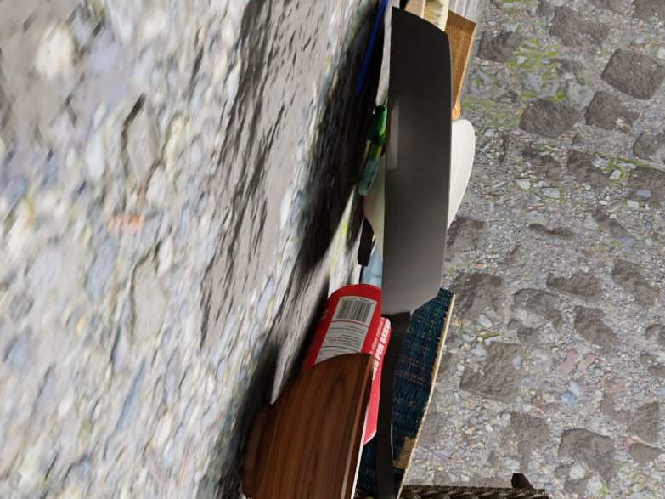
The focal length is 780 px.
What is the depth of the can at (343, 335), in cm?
65.1
